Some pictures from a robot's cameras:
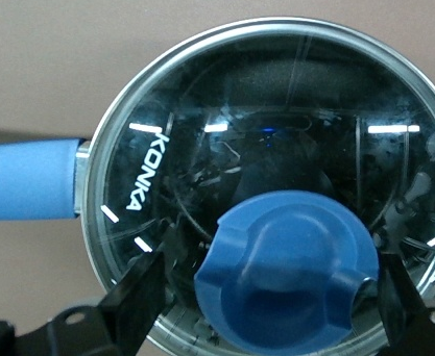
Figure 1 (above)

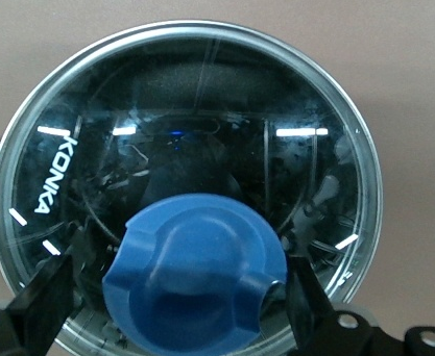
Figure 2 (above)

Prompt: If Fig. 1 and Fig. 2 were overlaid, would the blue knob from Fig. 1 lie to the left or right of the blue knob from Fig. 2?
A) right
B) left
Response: A

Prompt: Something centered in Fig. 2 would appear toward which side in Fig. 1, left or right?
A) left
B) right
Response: B

